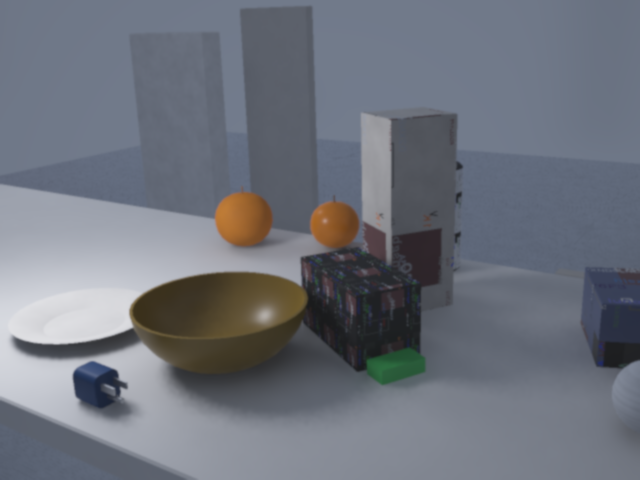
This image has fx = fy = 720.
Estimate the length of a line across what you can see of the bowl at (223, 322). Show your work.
Actual span ~ 14.9 cm
Edges: (134, 328), (303, 317)
Span in the image = sqrt((303 - 134)**2 + (328 - 317)**2) = 169 px
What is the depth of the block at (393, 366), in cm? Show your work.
Actual span ~ 5.2 cm
Edges: (367, 374), (424, 357)
Span in the image = sqrt((424 - 367)**2 + (374 - 357)**2) = 59 px
Depth = focal length * actual span / span in the image = 720 * 5.2 / 59 = 63.5 cm
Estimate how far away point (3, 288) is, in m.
0.887
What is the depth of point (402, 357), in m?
0.646
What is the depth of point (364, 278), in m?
0.669
